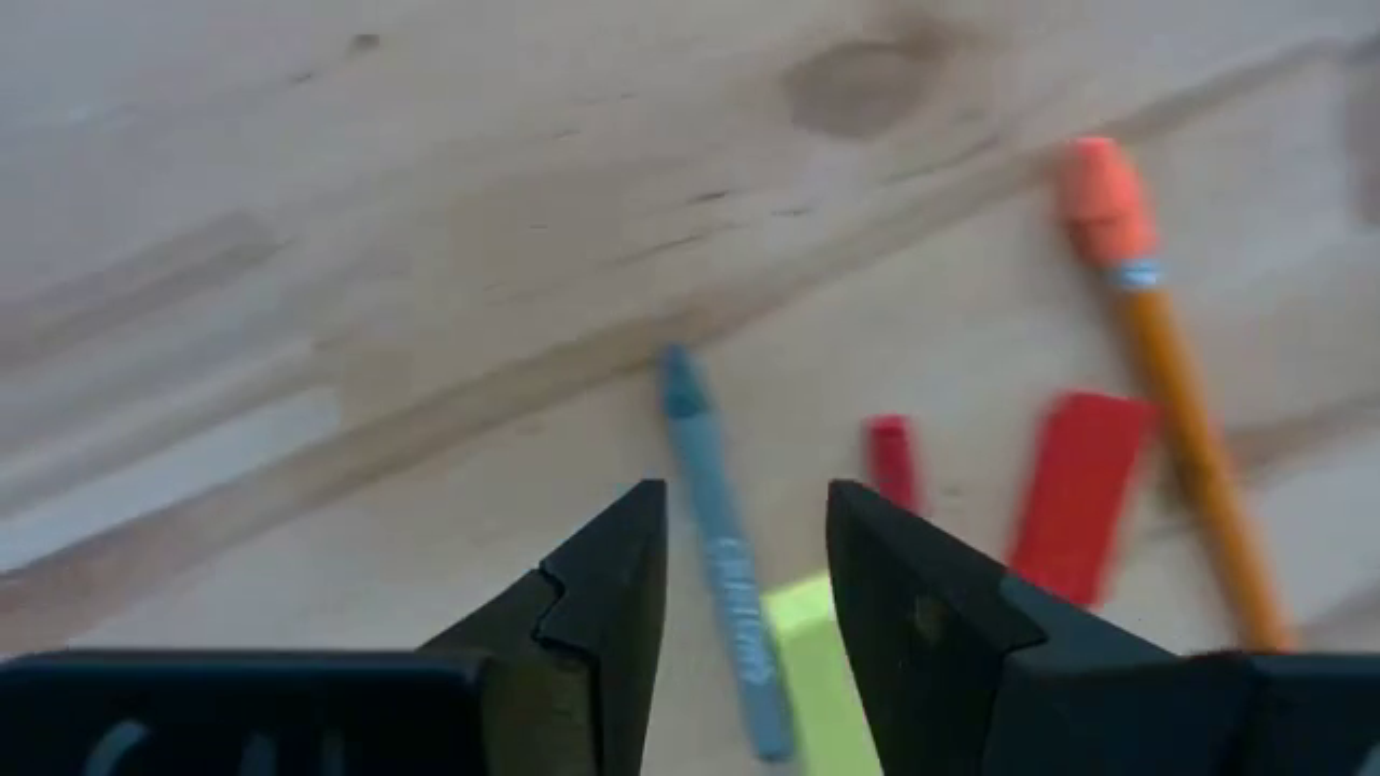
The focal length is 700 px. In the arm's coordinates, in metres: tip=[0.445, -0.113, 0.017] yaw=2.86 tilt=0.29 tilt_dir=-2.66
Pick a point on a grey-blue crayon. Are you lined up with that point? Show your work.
Grey-blue crayon: pixel (723, 548)
Spot straight below the gripper: (720, 474)
Error right in the image ~ 0.000 m
Error up in the image ~ -0.015 m
Image right, in the arm's axes = (cos(yaw), sin(yaw)) = (cos(2.86), sin(2.86)) = (-0.961, 0.278)
Image up, in the arm's axes = (-sin(yaw), cos(yaw)) = (-0.278, -0.961)
Move = error right * image right + error up * image up = 0.000 * (-0.961, 0.278) + (-0.015) * (-0.278, -0.961) = (0.004, 0.014) m
Goal = tip + move = (0.445, -0.113) + (0.004, 0.014) = (0.449, -0.099) m
Length of the move = sqrt(0.004**2 + 0.014**2) = 0.015 m
Lined up (within 0.02 m)? 0.015 < 0.02, so yes
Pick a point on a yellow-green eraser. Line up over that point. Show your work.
Yellow-green eraser: pixel (813, 669)
Spot straight below the gripper: (720, 474)
Error right in the image ~ 0.020 m
Error up in the image ~ -0.042 m
Image right, in the arm's axes = (cos(yaw), sin(yaw)) = (cos(2.86), sin(2.86)) = (-0.961, 0.278)
Image up, in the arm's axes = (-sin(yaw), cos(yaw)) = (-0.278, -0.961)
Move = error right * image right + error up * image up = 0.020 * (-0.961, 0.278) + (-0.042) * (-0.278, -0.961) = (-0.008, 0.046) m
Goal = tip + move = (0.445, -0.113) + (-0.008, 0.046) = (0.437, -0.067) m
Length of the move = sqrt((-0.008)**2 + 0.046**2) = 0.047 m
Lined up before the move (within 0.02 m)? 0.047 >= 0.02, so no
